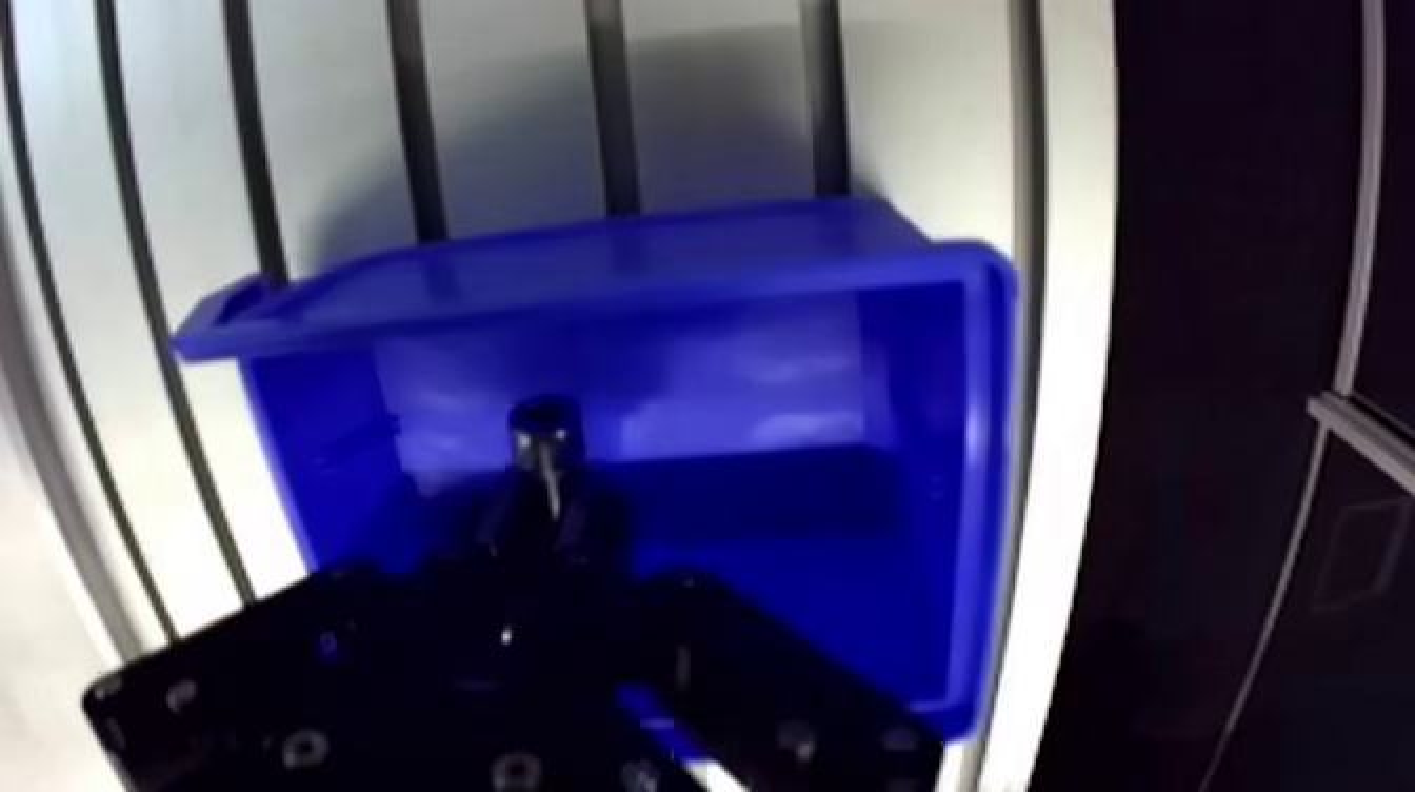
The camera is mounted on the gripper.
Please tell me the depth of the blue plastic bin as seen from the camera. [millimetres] 205
